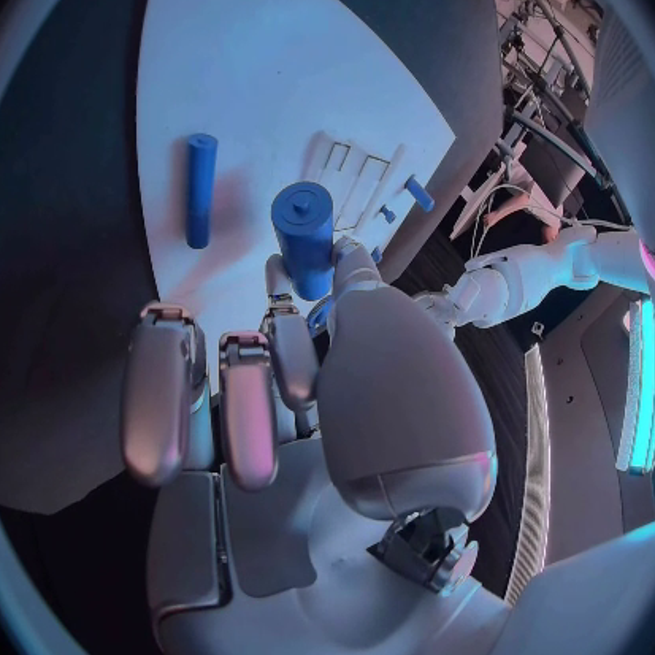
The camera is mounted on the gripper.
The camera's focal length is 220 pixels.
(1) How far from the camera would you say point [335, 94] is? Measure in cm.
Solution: 10.2 cm
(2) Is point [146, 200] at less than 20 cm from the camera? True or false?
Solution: True
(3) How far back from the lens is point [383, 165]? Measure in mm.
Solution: 161 mm
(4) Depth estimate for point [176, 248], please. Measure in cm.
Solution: 10.8 cm
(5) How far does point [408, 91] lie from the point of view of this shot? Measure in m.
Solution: 0.132 m
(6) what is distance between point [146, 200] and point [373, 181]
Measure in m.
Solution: 0.175 m
